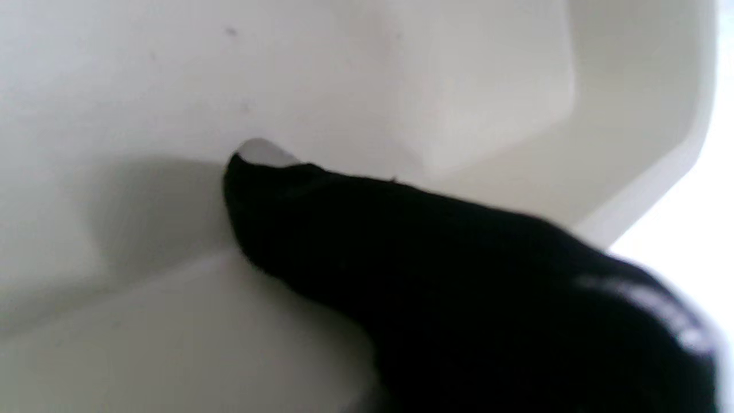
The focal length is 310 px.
depth to the point at (132, 78) (centimetres) = 9
camera proximity the point at (322, 101) vs the point at (131, 300) = point at (131, 300)
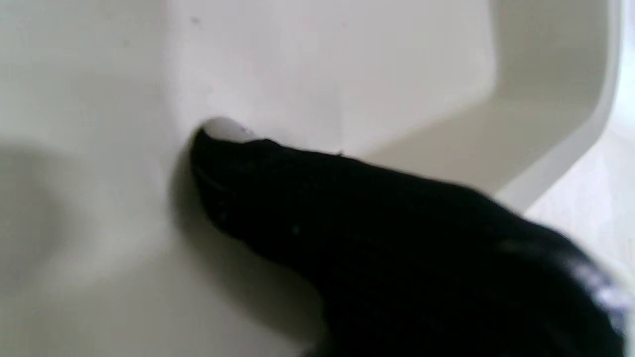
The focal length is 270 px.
depth to the point at (257, 90) (centimetres) = 13
camera proximity the point at (283, 75) vs the point at (81, 275) = point at (81, 275)
